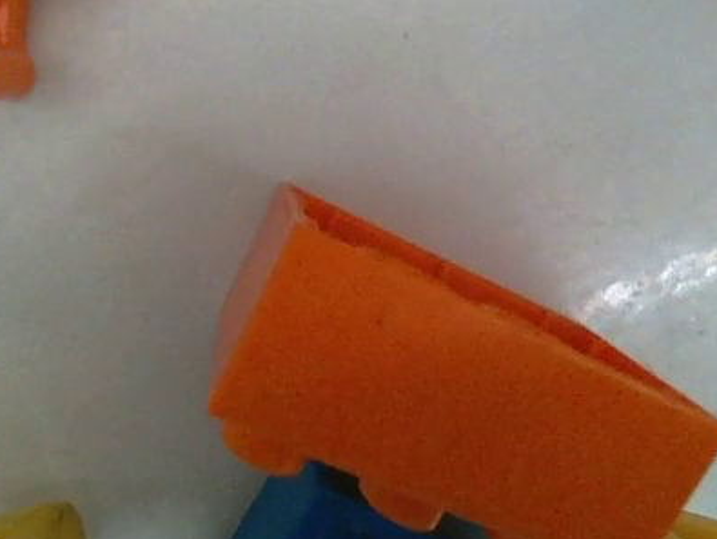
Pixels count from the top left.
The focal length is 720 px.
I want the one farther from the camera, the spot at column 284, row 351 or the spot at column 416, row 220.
spot at column 416, row 220
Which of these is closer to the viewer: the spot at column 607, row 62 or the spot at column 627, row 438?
spot at column 627, row 438
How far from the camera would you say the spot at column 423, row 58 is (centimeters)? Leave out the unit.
8.9
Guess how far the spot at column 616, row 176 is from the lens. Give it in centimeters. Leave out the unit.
9.6
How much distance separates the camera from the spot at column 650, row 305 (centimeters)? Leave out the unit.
10.2
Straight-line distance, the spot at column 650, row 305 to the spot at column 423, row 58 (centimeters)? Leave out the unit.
4.7
